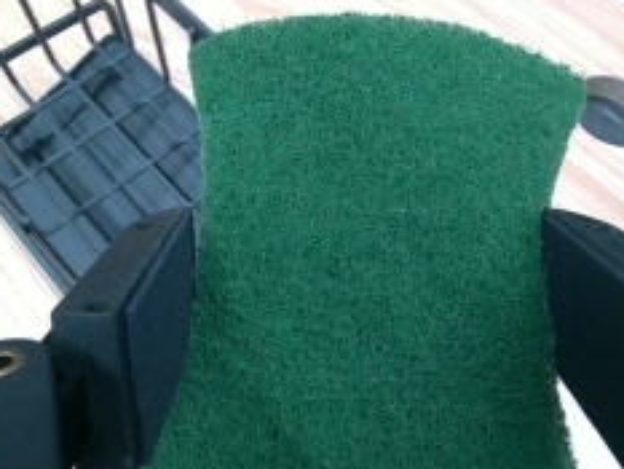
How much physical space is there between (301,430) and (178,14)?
17.6cm

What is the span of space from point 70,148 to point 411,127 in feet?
0.64

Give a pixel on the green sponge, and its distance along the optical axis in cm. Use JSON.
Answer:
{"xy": [381, 298], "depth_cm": 8.1}

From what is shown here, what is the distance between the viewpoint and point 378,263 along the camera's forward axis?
8.2cm

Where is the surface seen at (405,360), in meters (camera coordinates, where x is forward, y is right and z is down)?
(0.080, 0.013, 0.017)

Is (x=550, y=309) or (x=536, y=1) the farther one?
(x=536, y=1)

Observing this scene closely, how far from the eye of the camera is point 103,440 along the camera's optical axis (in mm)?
72

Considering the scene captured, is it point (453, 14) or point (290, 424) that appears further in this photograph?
point (453, 14)

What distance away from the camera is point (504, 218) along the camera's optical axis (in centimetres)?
8.5

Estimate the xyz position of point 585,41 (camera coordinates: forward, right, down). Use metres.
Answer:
(0.351, 0.167, -0.118)

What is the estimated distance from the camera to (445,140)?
8.5 centimetres

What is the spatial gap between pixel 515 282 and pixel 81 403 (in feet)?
0.20

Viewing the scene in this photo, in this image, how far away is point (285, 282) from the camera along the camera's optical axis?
83 mm

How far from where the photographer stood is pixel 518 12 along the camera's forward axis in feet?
1.18

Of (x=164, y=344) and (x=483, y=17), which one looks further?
(x=483, y=17)

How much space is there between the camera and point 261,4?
0.35 m

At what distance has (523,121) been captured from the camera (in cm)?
8.7

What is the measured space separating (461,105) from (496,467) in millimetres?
51
